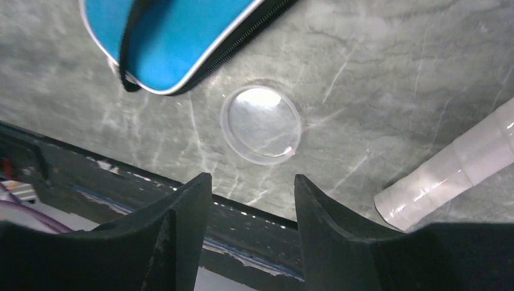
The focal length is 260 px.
* **forward gap from the gripper tips along the tool axis to the lid seen at (261, 123):** 6.6 cm.
* **axial distance tip to the long pale-grey tube seen at (479, 154):** 0.5 cm.
* **gripper lateral delta to the long pale-grey tube seen at (479, 154):** 12.4 cm to the right.
